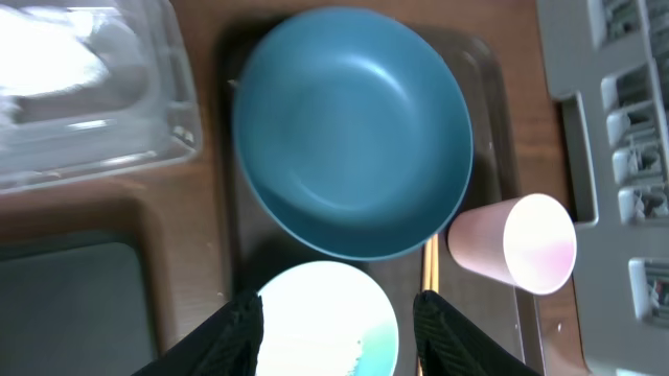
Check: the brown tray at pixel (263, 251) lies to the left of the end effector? yes
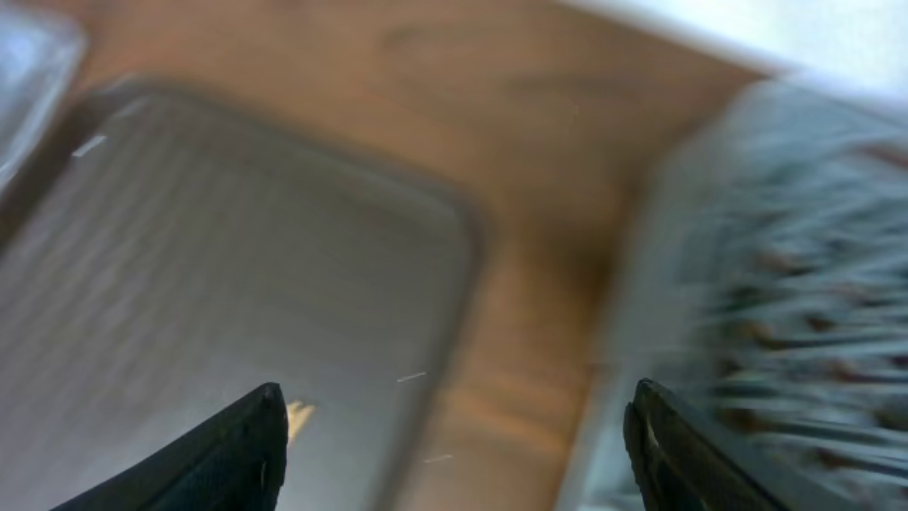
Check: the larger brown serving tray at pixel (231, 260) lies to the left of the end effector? yes
